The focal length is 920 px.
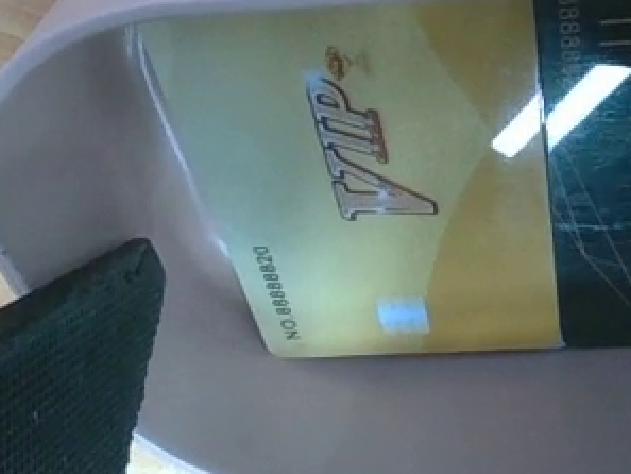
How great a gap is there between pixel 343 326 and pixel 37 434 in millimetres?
61

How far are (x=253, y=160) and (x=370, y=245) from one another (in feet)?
0.079

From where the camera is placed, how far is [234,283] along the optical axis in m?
0.162

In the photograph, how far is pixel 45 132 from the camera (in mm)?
119

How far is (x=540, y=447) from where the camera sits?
0.154 metres

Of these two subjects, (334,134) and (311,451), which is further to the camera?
(311,451)

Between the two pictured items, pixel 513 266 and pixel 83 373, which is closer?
pixel 83 373

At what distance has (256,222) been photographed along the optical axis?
0.473 feet

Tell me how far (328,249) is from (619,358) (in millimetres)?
56

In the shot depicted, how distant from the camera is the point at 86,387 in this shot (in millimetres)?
126

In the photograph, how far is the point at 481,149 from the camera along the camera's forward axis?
0.131 metres

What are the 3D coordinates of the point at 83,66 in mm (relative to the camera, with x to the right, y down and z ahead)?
(-30, -22, 121)

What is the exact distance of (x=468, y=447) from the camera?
15.7 centimetres

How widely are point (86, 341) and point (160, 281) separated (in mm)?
30

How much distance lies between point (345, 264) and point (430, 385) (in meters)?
0.030

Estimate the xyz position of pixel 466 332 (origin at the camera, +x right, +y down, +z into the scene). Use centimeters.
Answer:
(2.6, 1.6, 15.9)

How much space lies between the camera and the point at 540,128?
4.99 inches

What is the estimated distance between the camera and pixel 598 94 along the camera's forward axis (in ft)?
0.400

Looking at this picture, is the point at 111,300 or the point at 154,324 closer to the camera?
the point at 111,300

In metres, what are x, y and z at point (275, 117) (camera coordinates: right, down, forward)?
(-0.005, -0.017, 0.130)

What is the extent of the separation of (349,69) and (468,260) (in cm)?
4.1
